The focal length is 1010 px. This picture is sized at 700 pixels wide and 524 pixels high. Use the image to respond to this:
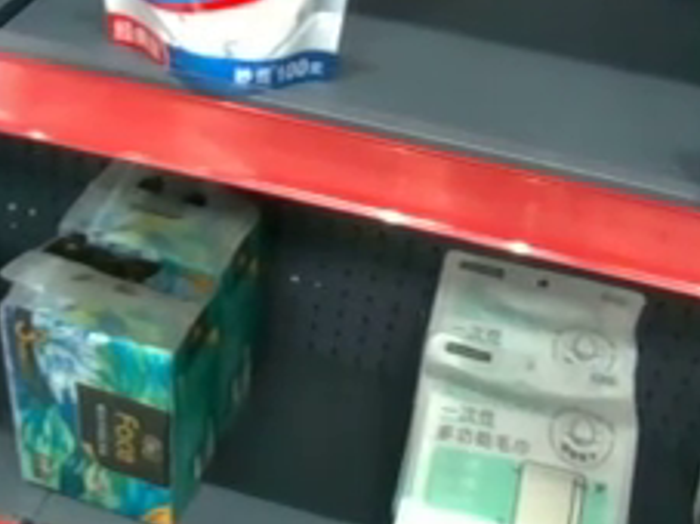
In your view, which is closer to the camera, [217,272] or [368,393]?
[217,272]

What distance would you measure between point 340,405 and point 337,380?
0.101ft

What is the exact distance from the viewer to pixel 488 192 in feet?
1.687

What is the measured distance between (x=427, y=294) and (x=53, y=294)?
1.153 ft

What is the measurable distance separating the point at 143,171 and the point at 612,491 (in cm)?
44.9

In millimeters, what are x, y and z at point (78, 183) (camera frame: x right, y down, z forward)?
(-241, -68, 908)

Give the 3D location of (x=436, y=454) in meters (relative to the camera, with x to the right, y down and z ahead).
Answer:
(0.068, 0.150, 0.774)

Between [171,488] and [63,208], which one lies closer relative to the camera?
[171,488]

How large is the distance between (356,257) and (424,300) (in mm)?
72

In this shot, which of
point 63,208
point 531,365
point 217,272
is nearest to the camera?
point 217,272

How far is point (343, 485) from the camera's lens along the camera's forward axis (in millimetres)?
846

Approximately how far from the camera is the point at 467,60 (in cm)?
60.6

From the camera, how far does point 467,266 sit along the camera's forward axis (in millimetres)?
891

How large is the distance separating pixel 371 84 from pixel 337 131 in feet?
0.176

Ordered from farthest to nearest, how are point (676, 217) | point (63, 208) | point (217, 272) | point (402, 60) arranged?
1. point (63, 208)
2. point (217, 272)
3. point (402, 60)
4. point (676, 217)

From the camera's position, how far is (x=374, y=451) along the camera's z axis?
2.885ft

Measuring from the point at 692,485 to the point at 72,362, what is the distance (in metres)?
0.559

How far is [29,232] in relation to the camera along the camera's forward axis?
0.940 meters

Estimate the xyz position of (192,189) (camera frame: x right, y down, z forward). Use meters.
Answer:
(-0.126, -0.056, 0.823)

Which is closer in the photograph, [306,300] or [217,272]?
[217,272]

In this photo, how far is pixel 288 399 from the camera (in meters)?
0.912

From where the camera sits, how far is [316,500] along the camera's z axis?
2.713 ft

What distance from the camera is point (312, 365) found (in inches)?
37.36
